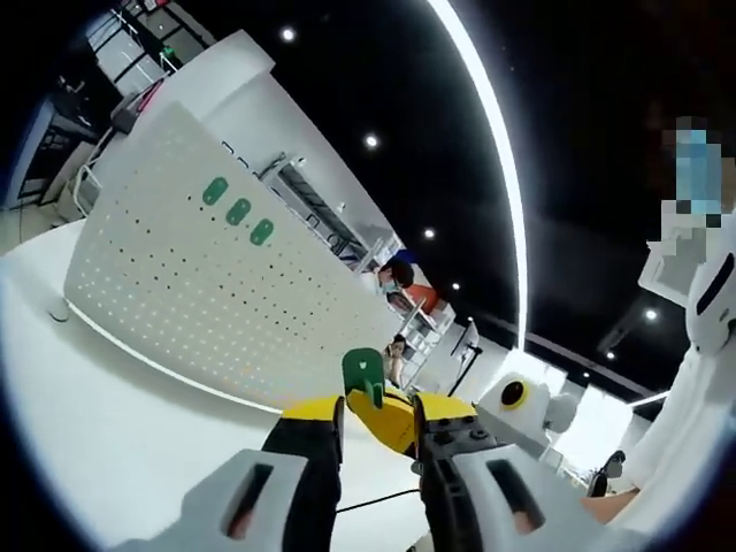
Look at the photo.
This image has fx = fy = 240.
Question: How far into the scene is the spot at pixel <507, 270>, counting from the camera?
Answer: ~3.43 m

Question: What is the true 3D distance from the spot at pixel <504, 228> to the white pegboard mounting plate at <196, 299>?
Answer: ~3.21 m

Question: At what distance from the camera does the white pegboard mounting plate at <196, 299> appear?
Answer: ~0.31 m

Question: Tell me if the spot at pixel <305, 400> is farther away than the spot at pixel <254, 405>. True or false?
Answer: true

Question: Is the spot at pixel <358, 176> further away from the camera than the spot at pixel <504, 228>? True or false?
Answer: true

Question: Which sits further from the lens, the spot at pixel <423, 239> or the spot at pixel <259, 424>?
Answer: the spot at pixel <423, 239>

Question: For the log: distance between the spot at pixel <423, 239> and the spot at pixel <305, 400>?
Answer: ~3.93 m

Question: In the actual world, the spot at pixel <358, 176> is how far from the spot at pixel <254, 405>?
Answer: ~3.25 m

